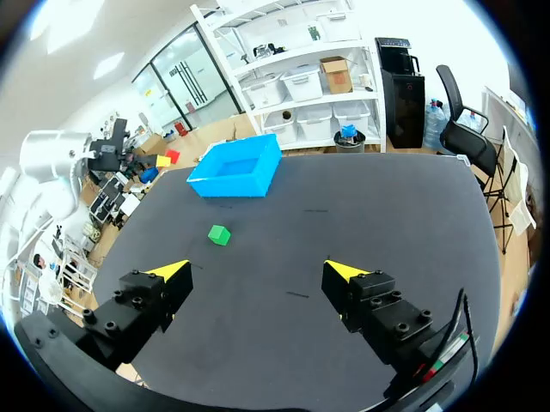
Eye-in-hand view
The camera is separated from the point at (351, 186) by 34cm.
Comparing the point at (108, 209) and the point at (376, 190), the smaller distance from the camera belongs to the point at (376, 190).
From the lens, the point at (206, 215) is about 45cm away.
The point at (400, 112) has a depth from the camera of 103cm.
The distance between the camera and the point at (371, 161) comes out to 36cm.
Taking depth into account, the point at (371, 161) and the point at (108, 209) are 387cm apart.
